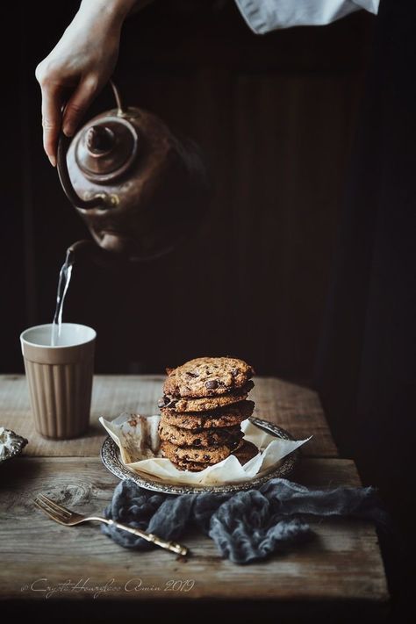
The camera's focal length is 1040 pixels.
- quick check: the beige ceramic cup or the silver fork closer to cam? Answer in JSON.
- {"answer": "silver fork"}
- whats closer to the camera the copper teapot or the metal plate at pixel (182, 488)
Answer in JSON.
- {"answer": "metal plate"}
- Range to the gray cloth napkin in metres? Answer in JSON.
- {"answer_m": 0.894}
